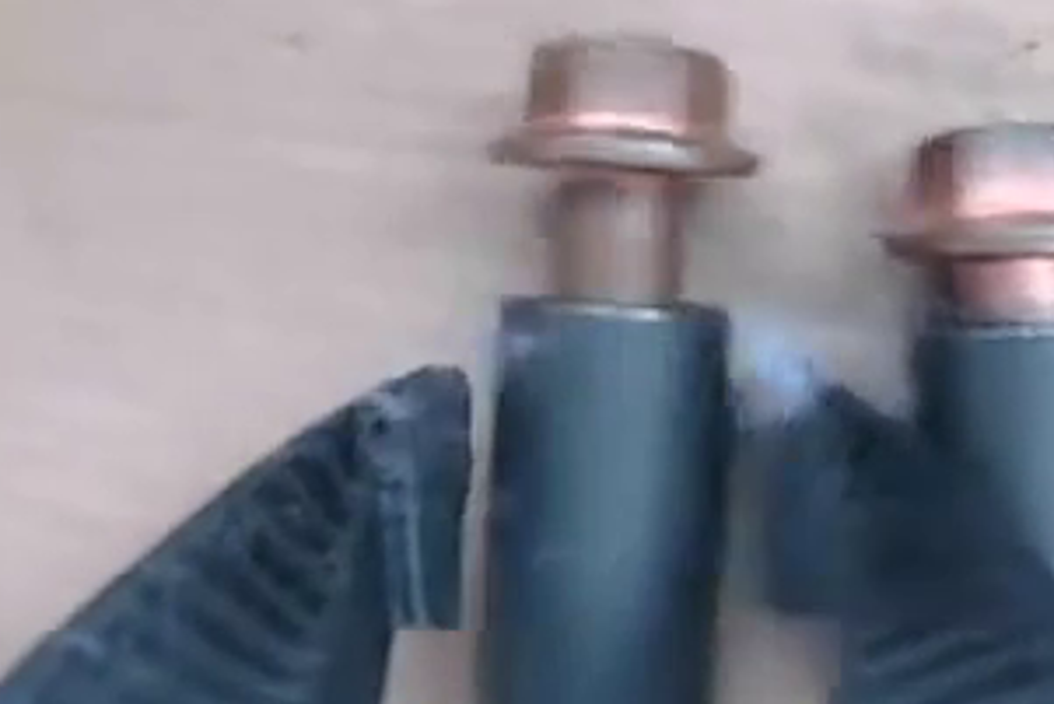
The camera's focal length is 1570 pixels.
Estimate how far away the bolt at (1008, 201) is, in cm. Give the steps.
True size ≈ 1.5 cm
Opposite edges: (1008, 124), (1008, 320)
Size in pixels = 320 - 124 = 196 px
Distance from the camera = focal length * true size / size in pixels = 1570 * 1.5 / 196 = 12.0 cm
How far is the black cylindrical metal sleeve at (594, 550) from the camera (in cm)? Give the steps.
True size ≈ 1.8 cm
Opposite edges: (487, 545), (717, 557)
Size in pixels = sqrt((717 - 487)^2 + (557 - 545)^2) = 230 px
Distance from the camera = focal length * true size / size in pixels = 1570 * 1.8 / 230 = 12.3 cm
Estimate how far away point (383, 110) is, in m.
0.145
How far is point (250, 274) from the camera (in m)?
0.145
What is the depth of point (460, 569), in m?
0.119
